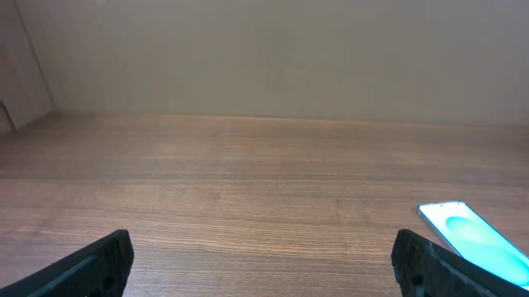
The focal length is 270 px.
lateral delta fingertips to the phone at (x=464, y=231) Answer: Close to 0.242 m right.
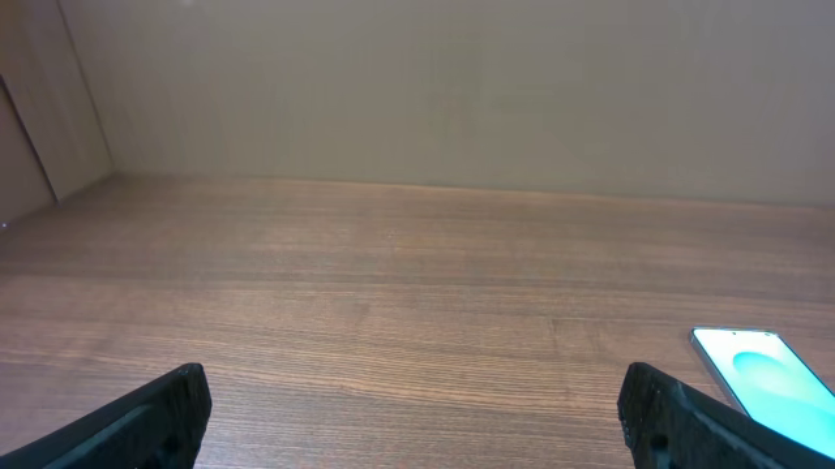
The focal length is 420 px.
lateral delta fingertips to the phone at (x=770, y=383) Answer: Close to 0.259 m right.
